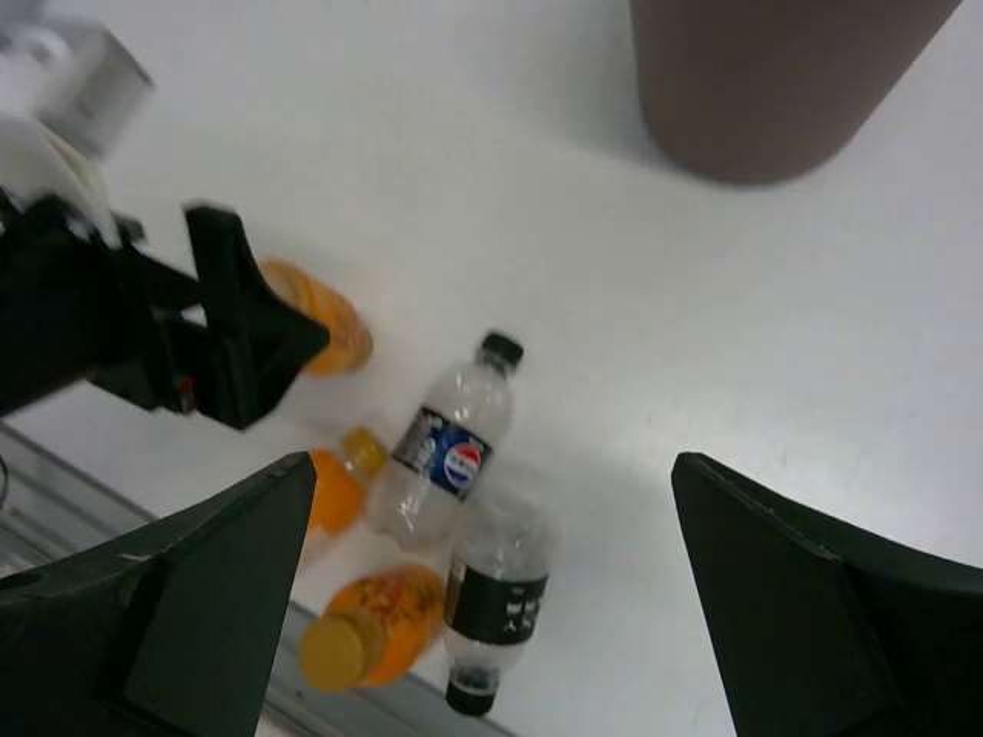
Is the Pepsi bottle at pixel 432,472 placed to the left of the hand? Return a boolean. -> true
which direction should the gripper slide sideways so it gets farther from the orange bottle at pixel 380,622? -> right
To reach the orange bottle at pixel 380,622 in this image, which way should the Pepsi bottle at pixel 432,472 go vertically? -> down
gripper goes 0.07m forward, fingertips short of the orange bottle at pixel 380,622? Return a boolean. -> false
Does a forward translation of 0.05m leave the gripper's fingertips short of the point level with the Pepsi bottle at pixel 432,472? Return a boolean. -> true
